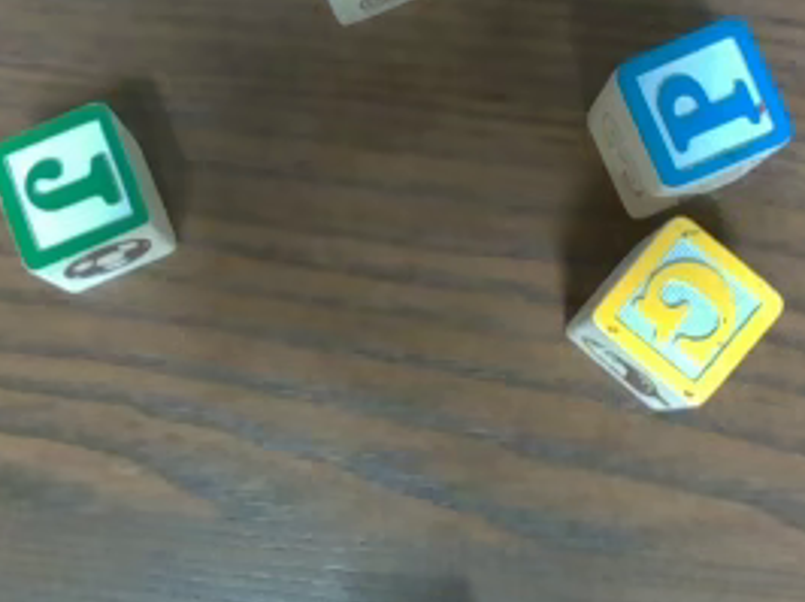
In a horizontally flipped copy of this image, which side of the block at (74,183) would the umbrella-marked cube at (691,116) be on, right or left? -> Left
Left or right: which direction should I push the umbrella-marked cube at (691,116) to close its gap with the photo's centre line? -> Left
